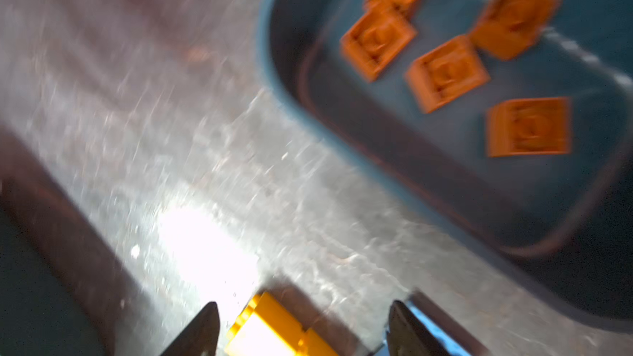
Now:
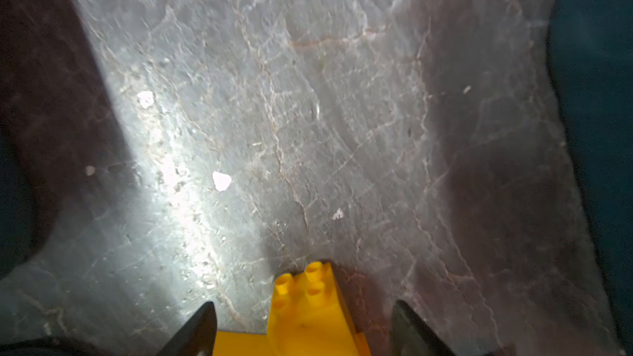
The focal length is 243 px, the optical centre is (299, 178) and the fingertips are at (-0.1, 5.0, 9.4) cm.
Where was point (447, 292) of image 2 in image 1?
[347, 272]
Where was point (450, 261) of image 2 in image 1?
[336, 251]
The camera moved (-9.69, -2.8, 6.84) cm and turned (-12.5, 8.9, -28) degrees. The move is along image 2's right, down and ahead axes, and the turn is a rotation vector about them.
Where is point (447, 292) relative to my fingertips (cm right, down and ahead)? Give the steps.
Match in image 1: (347, 272)
Lens distortion: small
Without the rotation = (347, 272) rotated by (12.5, -8.9, 28) degrees = (274, 218)
Disparity in x = 274 - 447 = -173 px
Pixels from centre = 274 - 299 = -25 px
Depth = (focal length * move right - pixels from centre * move ahead) / disparity = (243 * (-9.69) - (-25) * 6.84) / (-173) = (-2354.67 - (-171)) / (-173) = -2183.67 / (-173) = 12.6 cm
Right of the camera: about 7.7 cm
Down from the camera: about 5.5 cm
Offset = (right, down, depth) - fingertips = (7.7, 5.5, 12.6) - (-0.1, 5.0, 9.4) = (7.8, 0.5, 3.2) cm
Between the fingers? no
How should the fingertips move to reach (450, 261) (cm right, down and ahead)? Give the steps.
Match in image 1: (336, 251)
Lens distortion: small
Without the rotation = (336, 251) rotated by (12.5, -8.9, 28) degrees = (274, 197)
Disparity in x = 274 - 450 = -176 px
Pixels from centre = 274 - 299 = -25 px
Depth = (focal length * move right - pixels from centre * move ahead) / disparity = (243 * (-9.69) - (-25) * 6.84) / (-176) = (-2354.67 - (-171)) / (-176) = -2183.67 / (-176) = 12.4 cm
Right of the camera: about 7.7 cm
Down from the camera: about 4.0 cm
Offset = (right, down, depth) - fingertips = (7.7, 4.0, 12.4) - (-0.1, 5.0, 9.4) = (7.8, -1.0, 3.0) cm
Between the fingers? no
